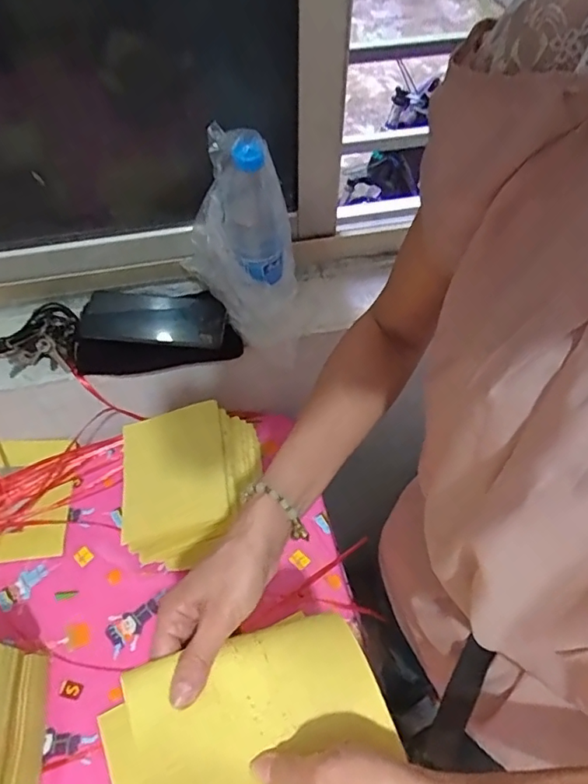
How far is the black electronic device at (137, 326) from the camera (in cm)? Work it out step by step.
Edges: (76, 338), (241, 338)
True size ≈ 20.9 cm
Size in the image = 241 − 76 = 165 px
Focal length ≈ 540 px
Distance from the camera = focal length × true size / size in the image = 540 × 20.9 / 165 = 68.4 cm
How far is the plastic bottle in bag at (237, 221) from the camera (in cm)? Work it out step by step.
Edges: (217, 124), (245, 343)
True size ≈ 25.3 cm
Size in the image = √((245 − 217)² + (343 − 124)²) = 221 px
Distance from the camera = focal length × true size / size in the image = 540 × 25.3 / 221 = 61.8 cm
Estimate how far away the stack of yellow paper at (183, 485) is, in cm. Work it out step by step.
Edges: (191, 404), (191, 567)
True size ≈ 19.4 cm
Size in the image = 567 − 404 = 163 px
Distance from the camera = focal length × true size / size in the image = 540 × 19.4 / 163 = 64.3 cm
